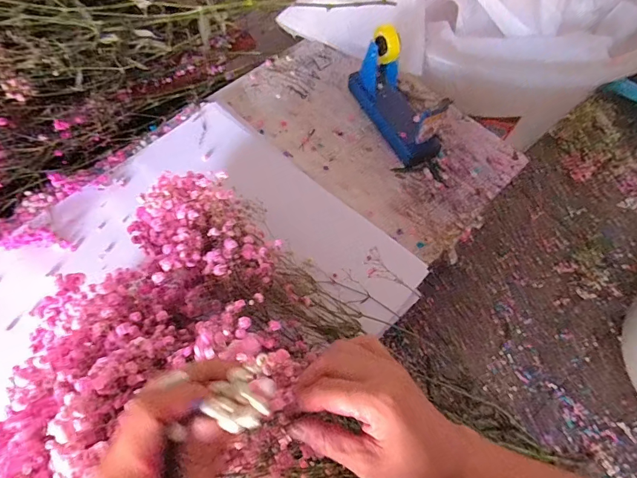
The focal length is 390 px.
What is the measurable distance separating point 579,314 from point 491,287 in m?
0.280

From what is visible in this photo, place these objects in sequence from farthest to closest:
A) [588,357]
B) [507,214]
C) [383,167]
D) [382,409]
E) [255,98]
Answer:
[507,214]
[588,357]
[255,98]
[383,167]
[382,409]

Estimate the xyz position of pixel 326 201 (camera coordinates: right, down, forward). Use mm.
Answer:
(13, -57, 593)

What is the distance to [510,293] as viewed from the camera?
3.994 ft

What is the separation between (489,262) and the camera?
126.4 cm

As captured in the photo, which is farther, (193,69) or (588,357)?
(588,357)

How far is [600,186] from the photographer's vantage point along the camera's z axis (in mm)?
1460

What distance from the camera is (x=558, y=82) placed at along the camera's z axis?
0.871 metres

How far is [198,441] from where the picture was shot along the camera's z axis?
21.0cm

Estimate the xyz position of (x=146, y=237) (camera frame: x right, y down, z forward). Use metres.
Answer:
(-0.204, -0.002, 0.459)

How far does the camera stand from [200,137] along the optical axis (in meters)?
0.630

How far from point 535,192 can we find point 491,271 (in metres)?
0.404

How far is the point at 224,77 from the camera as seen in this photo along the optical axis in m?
0.743

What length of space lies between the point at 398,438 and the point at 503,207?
1.286 m

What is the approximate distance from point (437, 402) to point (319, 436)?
90.8cm

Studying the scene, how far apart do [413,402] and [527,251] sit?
3.930ft

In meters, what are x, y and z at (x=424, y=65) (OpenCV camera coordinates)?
(0.193, -0.318, 0.708)

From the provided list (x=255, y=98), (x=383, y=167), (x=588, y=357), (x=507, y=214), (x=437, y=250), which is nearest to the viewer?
(x=437, y=250)

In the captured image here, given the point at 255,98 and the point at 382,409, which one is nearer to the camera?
the point at 382,409

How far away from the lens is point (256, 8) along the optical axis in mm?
766

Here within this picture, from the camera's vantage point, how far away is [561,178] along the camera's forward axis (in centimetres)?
147.5

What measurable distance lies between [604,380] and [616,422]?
10.8cm

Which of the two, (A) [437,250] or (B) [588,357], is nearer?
(A) [437,250]
